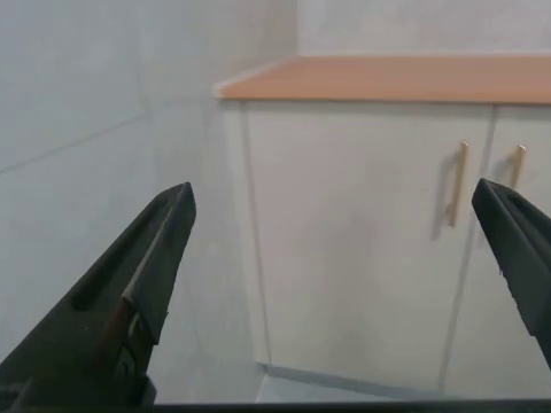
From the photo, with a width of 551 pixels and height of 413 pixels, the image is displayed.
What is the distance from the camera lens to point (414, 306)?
72.1 cm

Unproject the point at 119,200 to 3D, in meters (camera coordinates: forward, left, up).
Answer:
(0.478, 0.190, 0.008)

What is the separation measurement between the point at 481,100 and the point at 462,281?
334 millimetres

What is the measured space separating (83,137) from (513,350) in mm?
826

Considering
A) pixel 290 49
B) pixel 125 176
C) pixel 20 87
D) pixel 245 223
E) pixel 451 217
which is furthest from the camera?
pixel 290 49

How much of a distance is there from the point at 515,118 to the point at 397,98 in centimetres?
17.3

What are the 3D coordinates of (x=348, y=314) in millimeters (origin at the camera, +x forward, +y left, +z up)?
(775, -152, -227)

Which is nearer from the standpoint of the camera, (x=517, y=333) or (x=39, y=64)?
(x=39, y=64)

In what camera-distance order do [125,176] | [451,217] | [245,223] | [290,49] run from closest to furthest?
1. [125,176]
2. [451,217]
3. [245,223]
4. [290,49]

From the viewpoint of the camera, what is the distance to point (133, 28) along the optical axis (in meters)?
0.492

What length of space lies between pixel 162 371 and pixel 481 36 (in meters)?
1.081

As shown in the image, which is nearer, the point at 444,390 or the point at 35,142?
the point at 35,142

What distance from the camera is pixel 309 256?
731 mm

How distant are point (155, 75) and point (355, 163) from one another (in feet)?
1.070

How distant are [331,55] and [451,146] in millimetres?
640

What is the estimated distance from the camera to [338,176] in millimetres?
636

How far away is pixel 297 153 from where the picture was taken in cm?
63.9

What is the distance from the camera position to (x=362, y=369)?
844 millimetres

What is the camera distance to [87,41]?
412mm

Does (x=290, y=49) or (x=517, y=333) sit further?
(x=290, y=49)

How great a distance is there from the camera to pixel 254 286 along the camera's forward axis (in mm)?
808

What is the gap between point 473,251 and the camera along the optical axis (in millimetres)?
630

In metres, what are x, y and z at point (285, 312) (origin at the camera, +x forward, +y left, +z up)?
(0.822, -0.022, -0.232)
